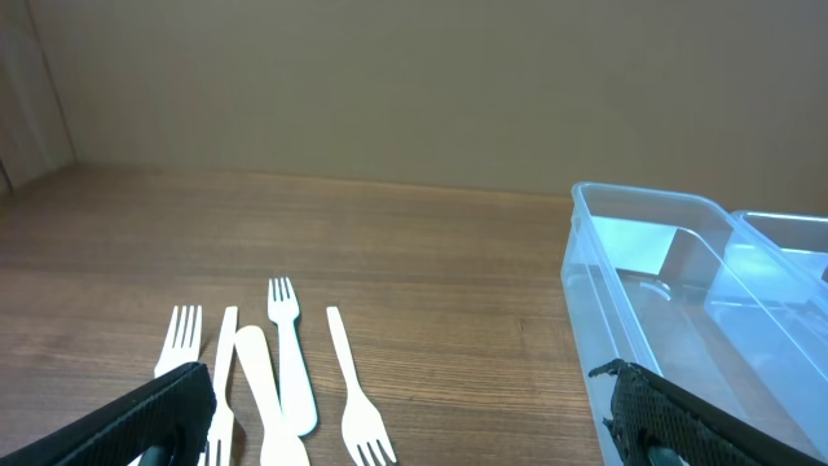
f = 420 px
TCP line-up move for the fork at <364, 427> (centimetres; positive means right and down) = (-3.2, 15.8)
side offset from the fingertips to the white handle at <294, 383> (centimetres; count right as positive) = -8.4
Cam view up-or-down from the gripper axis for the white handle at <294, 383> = down
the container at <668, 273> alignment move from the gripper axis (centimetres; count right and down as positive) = (26.0, 15.3)
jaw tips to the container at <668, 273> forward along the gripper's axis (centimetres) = 29.7
